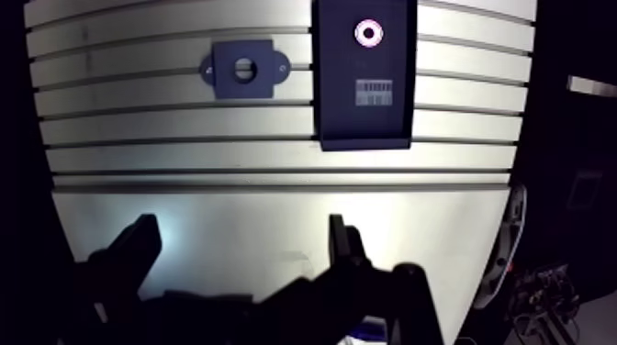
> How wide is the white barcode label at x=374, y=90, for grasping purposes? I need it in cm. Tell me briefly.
The white barcode label at x=374, y=90 is approximately 3.4 centimeters in width.
